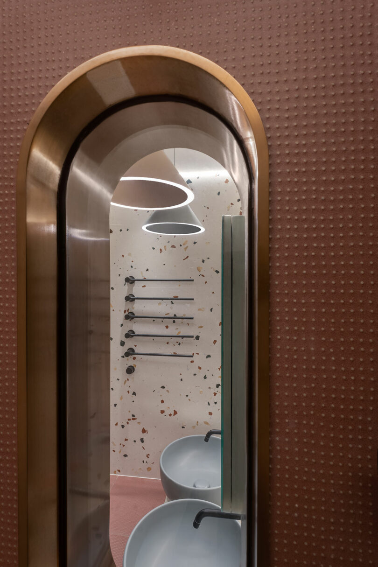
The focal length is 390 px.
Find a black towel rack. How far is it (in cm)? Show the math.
Location: (134, 353)
Edges: (124, 353), (192, 356)
Size in the image = √((192 - 124)² + (356 - 353)²) = 68 px
Actual size ≈ 41.6 cm
Distance = focal length × actual size / size in the image = 390 × 41.6 / 68 = 238.6 cm
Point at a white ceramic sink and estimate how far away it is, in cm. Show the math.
Location: (192, 469)
Edges: (191, 497), (193, 435)
Size in the image = √((193 - 191)² + (497 - 435)²) = 62 px
Actual size ≈ 33.3 cm
Distance = focal length × actual size / size in the image = 390 × 33.3 / 62 = 209.5 cm
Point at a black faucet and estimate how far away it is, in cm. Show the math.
Location: (214, 514)
Edges: (194, 518), (241, 514)
Size in the image = √((241 - 194)² + (518 - 514)²) = 47 px
Actual size ≈ 15.1 cm
Distance = focal length × actual size / size in the image = 390 × 15.1 / 47 = 125.3 cm
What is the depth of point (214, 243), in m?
2.320
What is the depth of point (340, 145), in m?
0.924
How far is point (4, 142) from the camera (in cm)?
104.2
